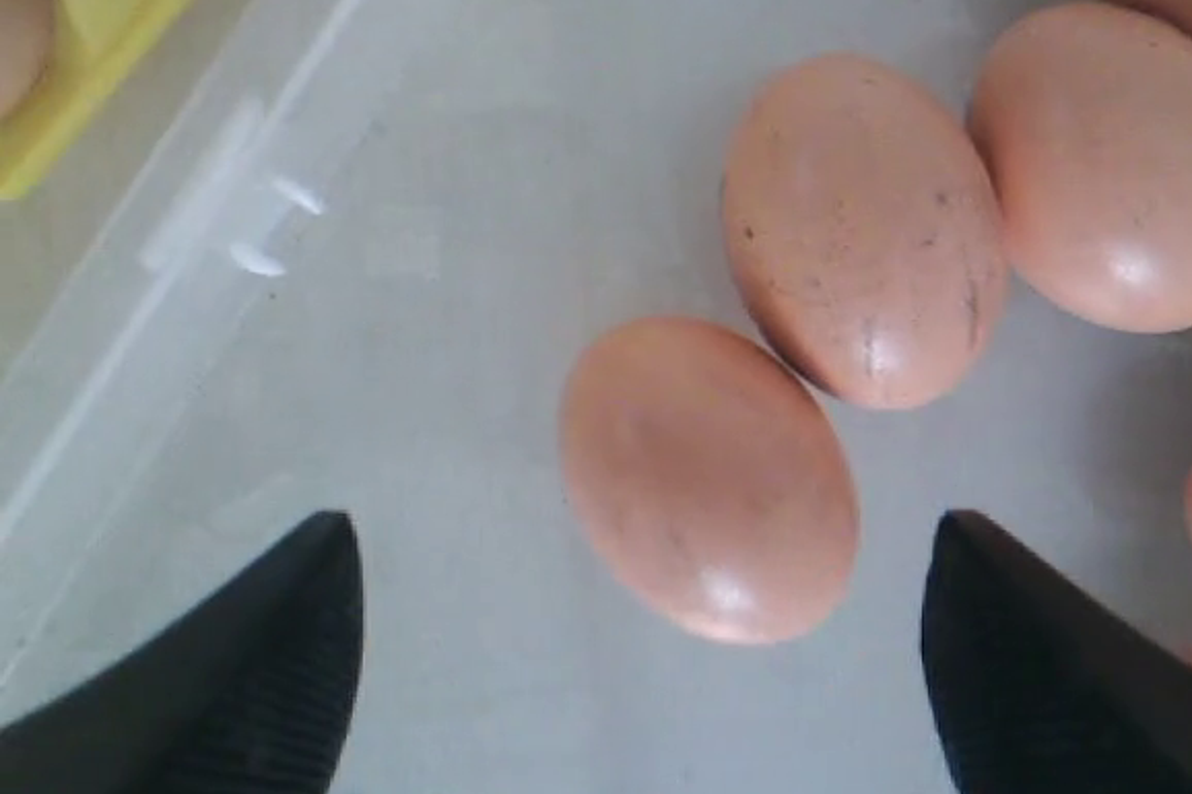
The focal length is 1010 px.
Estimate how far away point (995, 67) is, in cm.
16.0
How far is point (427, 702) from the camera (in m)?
0.20
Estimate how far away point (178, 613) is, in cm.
18.9
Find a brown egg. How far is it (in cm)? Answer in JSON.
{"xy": [708, 477], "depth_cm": 14.7}
